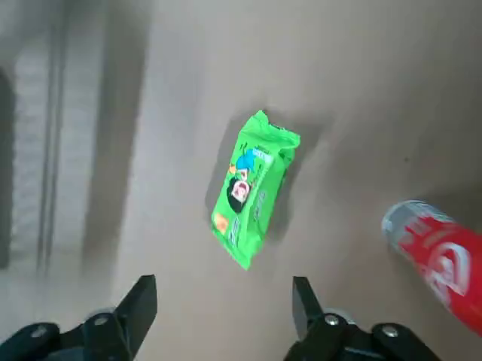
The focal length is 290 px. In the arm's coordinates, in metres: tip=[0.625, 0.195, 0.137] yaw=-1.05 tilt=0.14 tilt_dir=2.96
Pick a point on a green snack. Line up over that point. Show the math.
Green snack: at (253, 188)
Going straight down, the gripper lands at: (241, 224)
Gap right in the picture ~ 0.010 m
Gap up in the picture ~ 0.031 m
Picture right, in the arm's axes = (cos(yaw), sin(yaw)) = (cos(-1.05), sin(-1.05)) = (0.498, -0.867)
Picture up, in the arm's axes = (-sin(yaw), cos(yaw)) = (0.867, 0.498)
Move = gap right * picture right + gap up * picture up = 0.010 * (0.498, -0.867) + 0.031 * (0.867, 0.498) = (0.032, 0.007) m
New position = tip + move = (0.625, 0.195) + (0.032, 0.007) = (0.657, 0.202) m
Distance to move = sqrt(0.032**2 + 0.007**2) = 0.033 m
Lined up already (within 0.02 m)? 0.033 >= 0.02, so no
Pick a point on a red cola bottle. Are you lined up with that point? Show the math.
Red cola bottle: at (437, 259)
Going straight down, the gripper lands at: (241, 224)
Gap right in the picture ~ 0.139 m
Gap up in the picture ~ -0.012 m
Picture right, in the arm's axes = (cos(yaw), sin(yaw)) = (cos(-1.05), sin(-1.05)) = (0.498, -0.867)
Picture up, in the arm's axes = (-sin(yaw), cos(yaw)) = (0.867, 0.498)
Move = gap right * picture right + gap up * picture up = 0.139 * (0.498, -0.867) + (-0.012) * (0.867, 0.498) = (0.059, -0.126) m
New position = tip + move = (0.625, 0.195) + (0.059, -0.126) = (0.684, 0.069) m
Distance to move = sqrt(0.059**2 + (-0.126)**2) = 0.139 m
Lined up (within 0.02 m)? 0.139 >= 0.02, so no
